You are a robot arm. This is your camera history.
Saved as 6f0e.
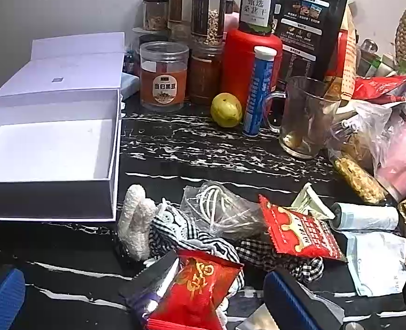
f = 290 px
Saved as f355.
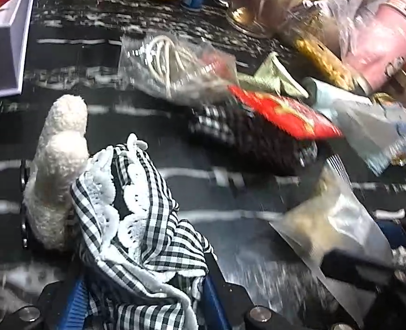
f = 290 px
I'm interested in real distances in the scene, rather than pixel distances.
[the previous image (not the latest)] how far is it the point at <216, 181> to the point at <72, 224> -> 18.7 cm.
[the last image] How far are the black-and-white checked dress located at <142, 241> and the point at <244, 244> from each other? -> 9.0 cm.
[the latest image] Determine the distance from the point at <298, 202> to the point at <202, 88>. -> 10.6 cm.
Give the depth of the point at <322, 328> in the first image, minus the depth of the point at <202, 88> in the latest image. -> -11.2 cm.
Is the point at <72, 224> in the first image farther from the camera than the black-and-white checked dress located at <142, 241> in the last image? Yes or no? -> Yes.
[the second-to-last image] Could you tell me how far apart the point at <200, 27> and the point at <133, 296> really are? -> 43.0 cm.
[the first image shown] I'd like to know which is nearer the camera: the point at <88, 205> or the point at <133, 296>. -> The point at <133, 296>.
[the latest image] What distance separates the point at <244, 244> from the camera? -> 16.8 cm.
